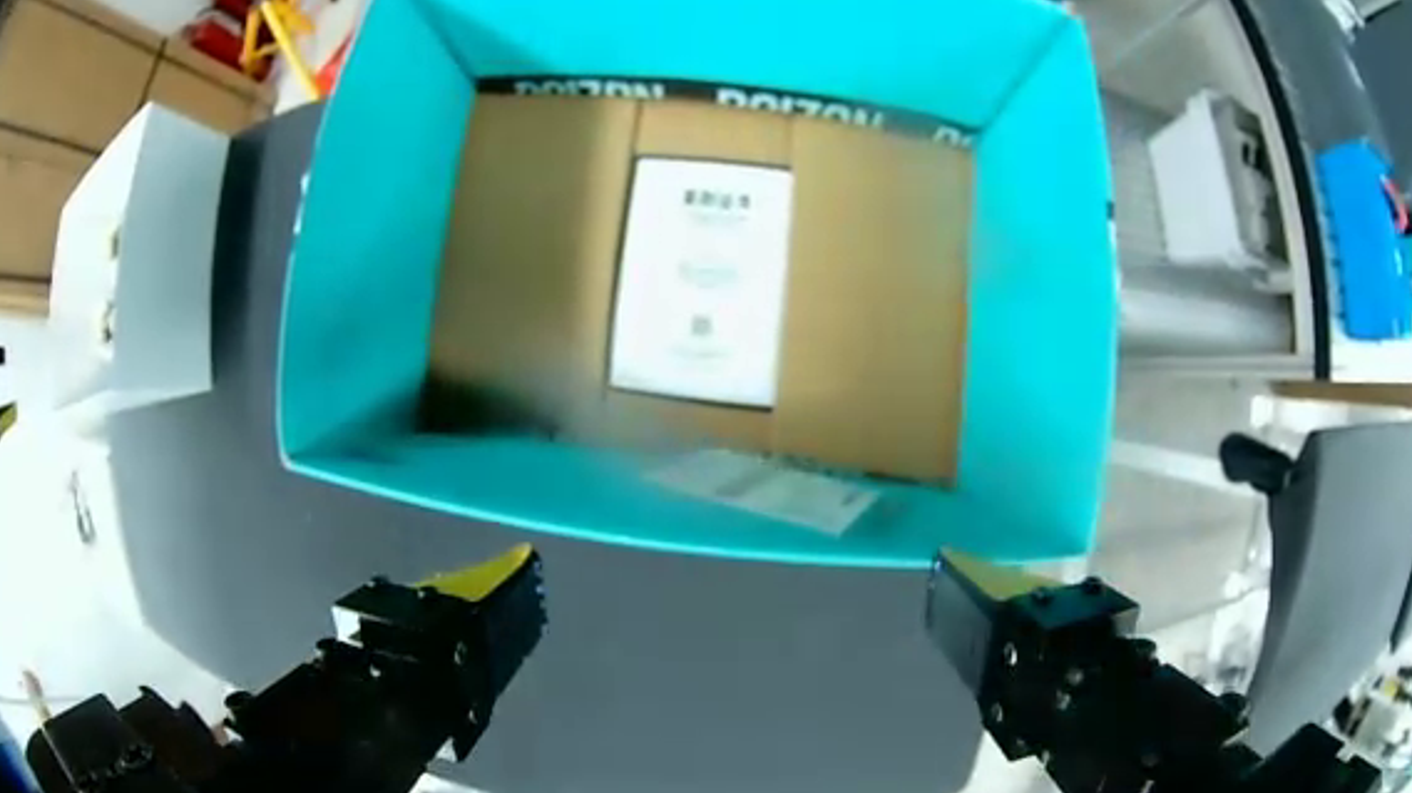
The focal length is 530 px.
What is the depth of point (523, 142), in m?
0.34
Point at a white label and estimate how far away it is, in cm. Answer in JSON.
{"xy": [702, 277], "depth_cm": 34.3}
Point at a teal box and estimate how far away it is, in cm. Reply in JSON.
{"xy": [1000, 70], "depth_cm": 25.6}
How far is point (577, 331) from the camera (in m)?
0.34
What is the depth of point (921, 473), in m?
0.34
